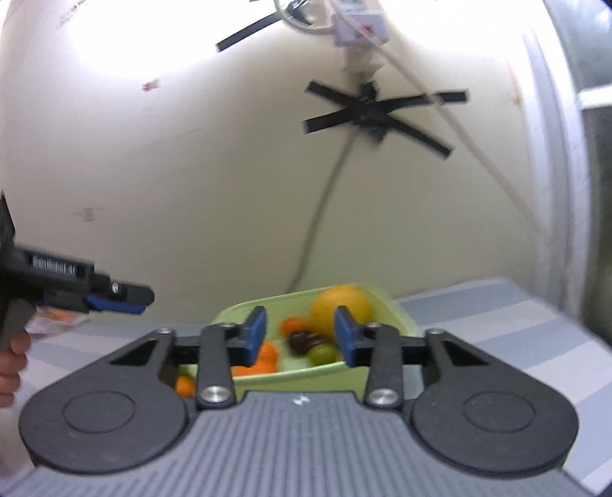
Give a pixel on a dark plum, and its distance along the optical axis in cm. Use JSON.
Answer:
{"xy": [302, 341], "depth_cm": 27.2}

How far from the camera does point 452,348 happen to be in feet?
0.253

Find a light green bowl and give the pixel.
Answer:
(398,309)

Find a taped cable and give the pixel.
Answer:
[371, 111]

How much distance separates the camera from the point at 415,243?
36.0cm

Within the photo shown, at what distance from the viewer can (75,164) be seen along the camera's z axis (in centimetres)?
38.8

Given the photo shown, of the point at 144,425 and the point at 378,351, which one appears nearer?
the point at 144,425

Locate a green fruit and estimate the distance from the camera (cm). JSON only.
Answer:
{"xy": [323, 353], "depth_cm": 23.6}

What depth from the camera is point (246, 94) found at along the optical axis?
33.5cm

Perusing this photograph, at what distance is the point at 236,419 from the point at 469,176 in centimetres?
39.0

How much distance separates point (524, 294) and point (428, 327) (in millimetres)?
148

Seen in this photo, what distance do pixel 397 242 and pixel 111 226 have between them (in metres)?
0.456

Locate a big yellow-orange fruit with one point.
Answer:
(340,302)

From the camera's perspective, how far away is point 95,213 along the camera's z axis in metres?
0.406

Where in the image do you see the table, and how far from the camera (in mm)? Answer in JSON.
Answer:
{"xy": [497, 317], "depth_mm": 251}

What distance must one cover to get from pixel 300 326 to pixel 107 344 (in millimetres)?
328

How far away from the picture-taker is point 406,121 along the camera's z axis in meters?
0.321

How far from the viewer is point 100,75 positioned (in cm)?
34.2

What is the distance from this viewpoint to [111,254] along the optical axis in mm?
421

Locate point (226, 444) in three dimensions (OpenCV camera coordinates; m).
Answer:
(-0.012, 0.032, 0.037)

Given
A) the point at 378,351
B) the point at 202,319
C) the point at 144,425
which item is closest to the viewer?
the point at 144,425

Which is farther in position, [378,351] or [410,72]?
[410,72]

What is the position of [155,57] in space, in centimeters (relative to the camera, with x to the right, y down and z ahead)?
(-22.9, -29.8, 32.9)
